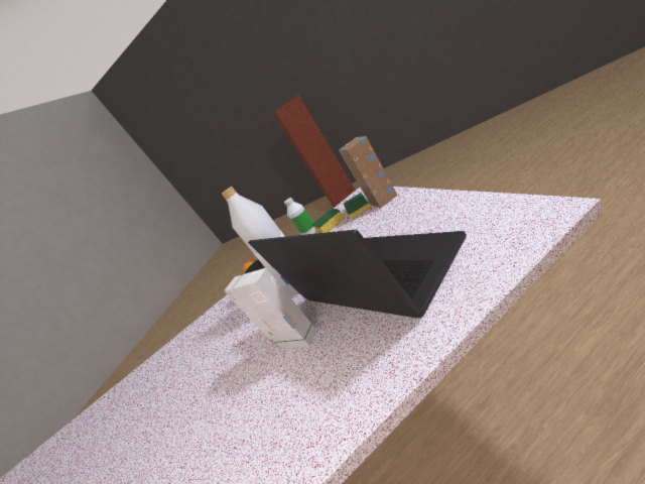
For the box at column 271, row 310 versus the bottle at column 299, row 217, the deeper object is the bottle.
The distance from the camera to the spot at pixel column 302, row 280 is 699 millimetres.
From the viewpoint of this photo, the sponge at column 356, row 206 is 1029 millimetres away.
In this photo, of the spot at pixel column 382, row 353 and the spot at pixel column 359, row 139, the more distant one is the spot at pixel column 359, row 139.
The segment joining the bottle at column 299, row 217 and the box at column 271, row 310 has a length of 530 millimetres.
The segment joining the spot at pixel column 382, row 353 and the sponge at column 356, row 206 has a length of 581 millimetres.
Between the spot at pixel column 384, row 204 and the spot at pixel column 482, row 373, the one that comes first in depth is the spot at pixel column 384, row 204.
